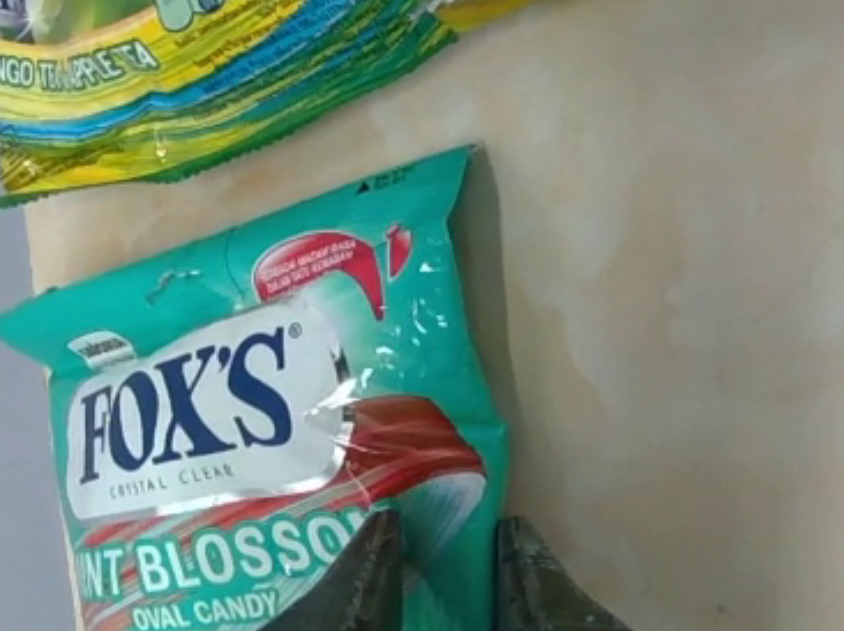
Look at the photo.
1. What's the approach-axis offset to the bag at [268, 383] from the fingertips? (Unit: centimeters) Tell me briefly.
2.7 cm forward.
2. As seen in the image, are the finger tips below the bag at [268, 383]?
Yes.
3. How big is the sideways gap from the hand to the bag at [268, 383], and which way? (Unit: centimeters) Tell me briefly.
For the bag at [268, 383]: 3.3 cm left.
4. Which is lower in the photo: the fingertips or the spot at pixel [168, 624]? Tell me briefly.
In the photo, the spot at pixel [168, 624] appears lower than the fingertips.
